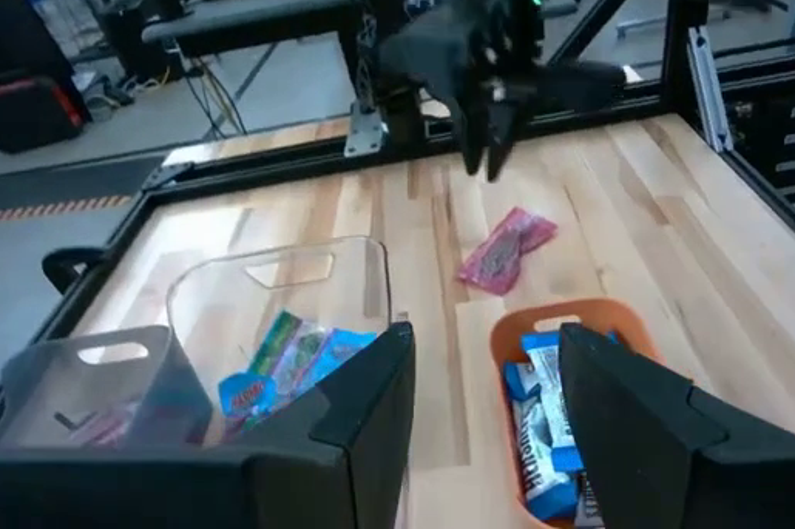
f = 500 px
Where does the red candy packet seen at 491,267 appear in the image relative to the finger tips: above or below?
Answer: In the image, the red candy packet seen at 491,267 is above the finger tips.
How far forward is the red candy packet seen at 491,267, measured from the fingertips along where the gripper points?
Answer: Roughly 13.9 inches ahead of the tips.
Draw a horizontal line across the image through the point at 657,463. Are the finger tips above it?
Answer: Yes.
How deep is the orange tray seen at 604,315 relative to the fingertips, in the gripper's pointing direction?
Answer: 8.8 inches in the pointing direction.
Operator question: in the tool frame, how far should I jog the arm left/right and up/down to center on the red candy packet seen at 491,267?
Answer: Shift 1.4 inches right and 4.7 inches down.
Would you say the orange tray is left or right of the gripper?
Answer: My answer: right.
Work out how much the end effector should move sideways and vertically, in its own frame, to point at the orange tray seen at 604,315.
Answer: It's 4.1 inches right and 4.2 inches down.
